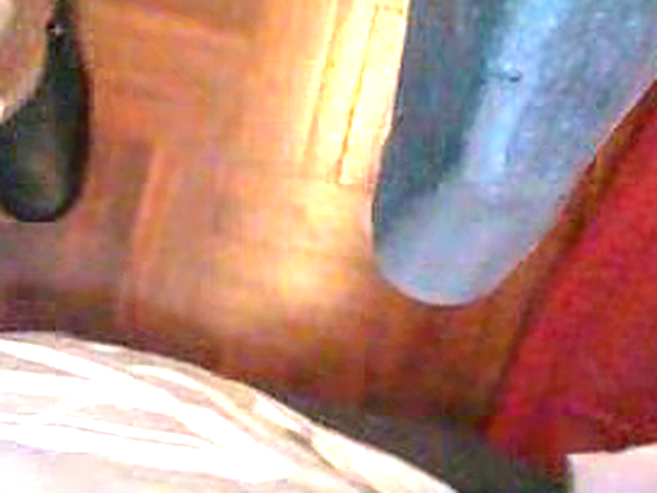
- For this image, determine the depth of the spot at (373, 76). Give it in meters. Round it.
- 0.68 metres
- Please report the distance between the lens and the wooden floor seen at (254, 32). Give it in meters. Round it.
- 0.66 metres
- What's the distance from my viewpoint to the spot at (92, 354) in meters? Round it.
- 0.38 metres
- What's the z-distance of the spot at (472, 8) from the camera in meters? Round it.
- 0.07 metres
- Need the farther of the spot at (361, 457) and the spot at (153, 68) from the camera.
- the spot at (153, 68)
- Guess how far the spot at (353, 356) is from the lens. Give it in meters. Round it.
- 0.67 metres
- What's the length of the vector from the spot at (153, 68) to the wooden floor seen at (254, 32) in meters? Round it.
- 0.07 metres
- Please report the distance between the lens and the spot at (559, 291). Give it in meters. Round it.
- 0.59 metres
